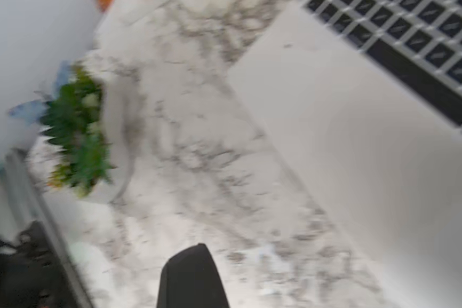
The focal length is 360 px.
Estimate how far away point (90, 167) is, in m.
0.391
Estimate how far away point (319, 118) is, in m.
0.288
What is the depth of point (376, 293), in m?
0.235
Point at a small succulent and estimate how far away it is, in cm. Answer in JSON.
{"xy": [72, 124], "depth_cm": 40.9}
